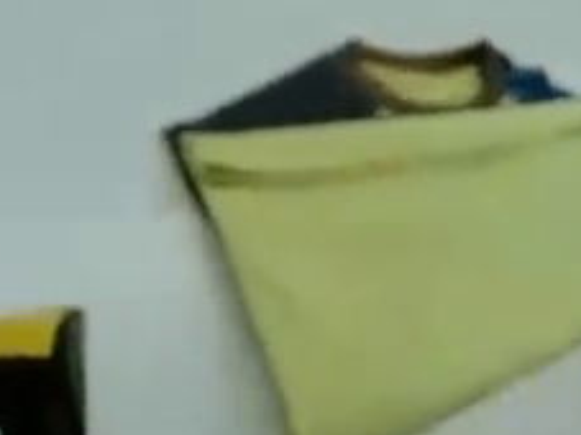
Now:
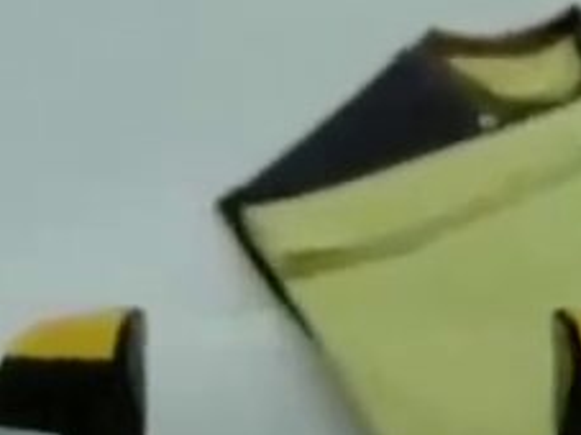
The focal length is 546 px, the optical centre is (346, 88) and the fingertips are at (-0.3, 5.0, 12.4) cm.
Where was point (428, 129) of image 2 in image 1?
[335, 109]
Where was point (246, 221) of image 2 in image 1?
[183, 144]
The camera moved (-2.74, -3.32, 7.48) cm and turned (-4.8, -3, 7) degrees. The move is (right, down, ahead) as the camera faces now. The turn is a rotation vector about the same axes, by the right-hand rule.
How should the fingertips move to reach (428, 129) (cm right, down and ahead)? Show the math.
In image 1: (335, 109)
Lens distortion: small
With the camera's turn undone = (335, 109) rotated by (4.8, 3, -7) degrees = (363, 63)
Shift in y = 63 - 129 = -66 px
Pixels from centre = 63 - 88 = -25 px
Depth = (focal length × move down - pixels from centre × move ahead) / shift = (546 × (-3.32) - (-25) × 7.48) / (-66) = (-1812.72 - (-187)) / (-66) = -1625.72 / (-66) = 24.6 cm
Right of the camera = (x - centre x) × depth / focal length = (428 - 346) × 24.6 / 546 = 3.7 cm
Down from the camera = (y - centre y) × depth / focal length = (129 - 88) × 24.6 / 546 = 1.8 cm
Offset = (right, down, depth) - fingertips = (3.7, 1.8, 24.6) - (-0.3, 5.0, 12.4) = (4.0, -3.2, 12.2) cm
If I closed now, would that point be between the fingertips? no
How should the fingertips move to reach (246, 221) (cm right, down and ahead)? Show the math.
In image 1: (183, 144)
Lens distortion: small
With the camera's turn undone = (183, 144) rotated by (4.8, 3, -7) degrees = (220, 115)
Shift in y = 115 - 221 = -106 px
Pixels from centre = 115 - 88 = 27 px
Depth = (focal length × move down - pixels from centre × move ahead) / shift = (546 × (-3.32) - 27 × 7.48) / (-106) = (-1812.72 - 201.96) / (-106) = -2014.68 / (-106) = 19.0 cm
Right of the camera ≈ -3.6 cm
Down from the camera ≈ 4.8 cm
Offset = (right, down, depth) - fingertips = (-3.6, 4.8, 19.0) - (-0.3, 5.0, 12.4) = (-3.3, -0.2, 6.6) cm
If I closed now, would that point be between the fingertips? no
